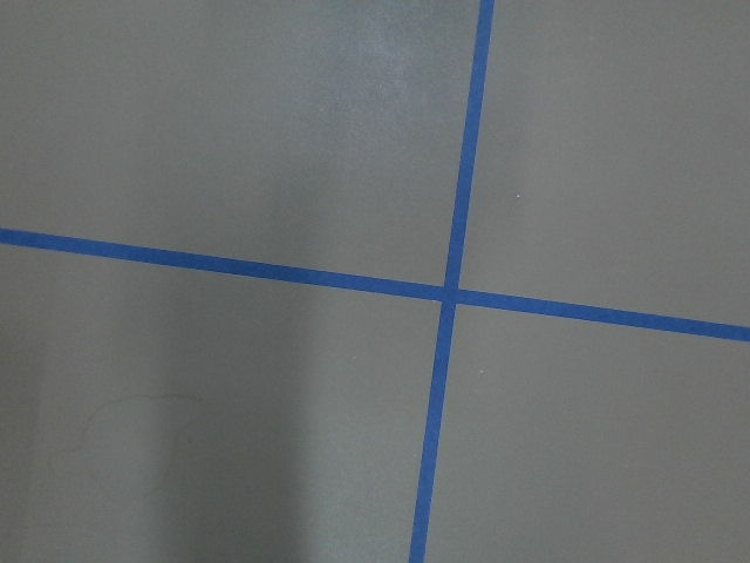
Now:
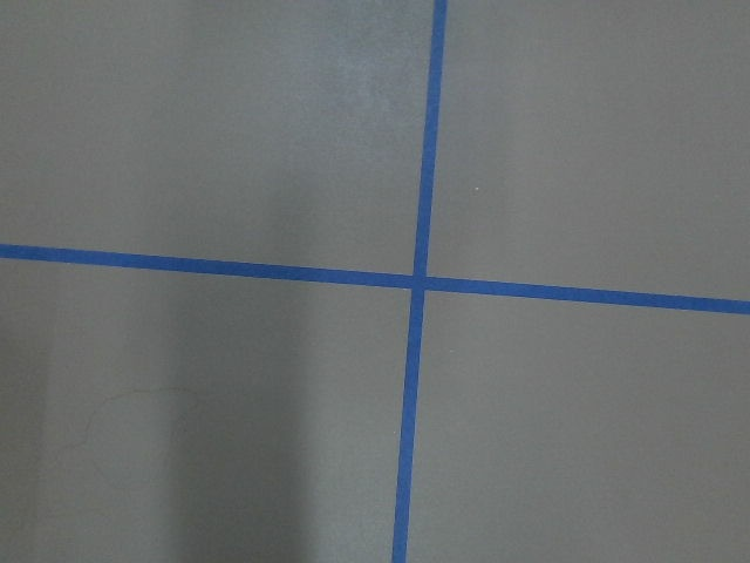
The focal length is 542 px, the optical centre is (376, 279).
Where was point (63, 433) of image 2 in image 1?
[55, 439]
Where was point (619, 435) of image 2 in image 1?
[655, 470]
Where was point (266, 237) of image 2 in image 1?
[286, 236]
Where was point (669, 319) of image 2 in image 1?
[716, 348]
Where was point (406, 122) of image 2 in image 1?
[444, 118]
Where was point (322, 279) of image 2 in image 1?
[345, 286]
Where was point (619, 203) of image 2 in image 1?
[670, 220]
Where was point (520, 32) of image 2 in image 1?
[575, 26]
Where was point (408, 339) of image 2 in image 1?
[435, 356]
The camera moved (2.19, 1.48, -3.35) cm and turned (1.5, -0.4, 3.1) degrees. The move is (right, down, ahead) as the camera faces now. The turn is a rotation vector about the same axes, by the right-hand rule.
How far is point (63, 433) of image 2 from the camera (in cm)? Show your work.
Match in image 1: (55, 439)
Lens distortion: small
Corrected for the turn = (55, 439) rotated by (-1.5, 0.4, -3.1) degrees = (67, 471)
Parallax in y = 471 - 433 = 38 px
Pixels from centre = 471 - 279 = 192 px
Depth = (focal length * move down - pixels from centre * move ahead) / parallax = (542 * 1.48 - 192 * (-3.35)) / 38 = (802.16 - (-643.2)) / 38 = 1445.36 / 38 = 38.0 cm
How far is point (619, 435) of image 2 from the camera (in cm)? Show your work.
Match in image 1: (655, 470)
Lens distortion: small
Corrected for the turn = (655, 470) rotated by (-1.5, 0.4, -3.1) degrees = (673, 471)
Parallax in x = 673 - 619 = 54 px
Pixels from centre = 673 - 376 = 297 px
Depth = (focal length * move right - pixels from centre * move ahead) / parallax = (542 * 2.19 - 297 * (-3.35)) / 54 = (1186.98 - (-994.95)) / 54 = 2181.93 / 54 = 40.4 cm
